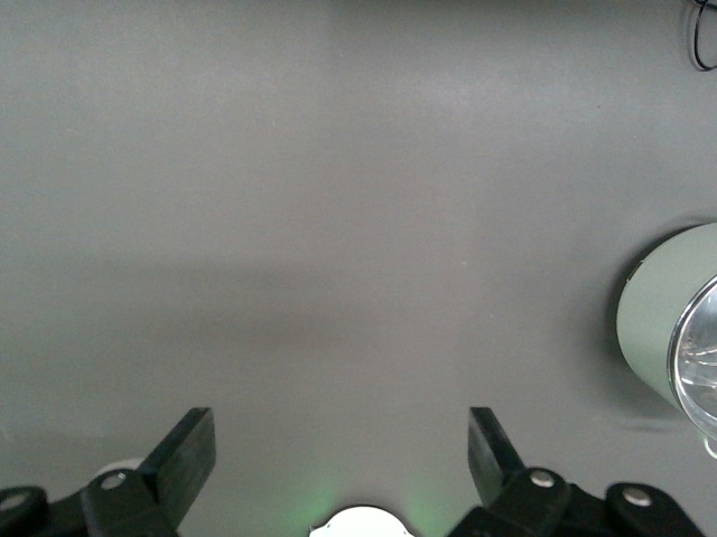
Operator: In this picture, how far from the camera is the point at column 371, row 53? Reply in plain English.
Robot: The estimated depth of the point at column 371, row 53 from the camera is 52.2 centimetres.
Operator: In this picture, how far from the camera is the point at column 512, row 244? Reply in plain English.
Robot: The estimated depth of the point at column 512, row 244 from the camera is 57.6 centimetres.
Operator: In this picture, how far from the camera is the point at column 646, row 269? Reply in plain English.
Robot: The estimated depth of the point at column 646, row 269 from the camera is 54.5 centimetres.
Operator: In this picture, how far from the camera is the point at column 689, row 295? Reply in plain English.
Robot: The estimated depth of the point at column 689, row 295 from the camera is 46.9 centimetres.
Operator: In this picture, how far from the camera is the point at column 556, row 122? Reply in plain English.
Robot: The estimated depth of the point at column 556, row 122 from the camera is 53.3 centimetres.
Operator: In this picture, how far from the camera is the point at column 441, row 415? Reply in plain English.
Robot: The estimated depth of the point at column 441, row 415 from the camera is 64.8 centimetres.
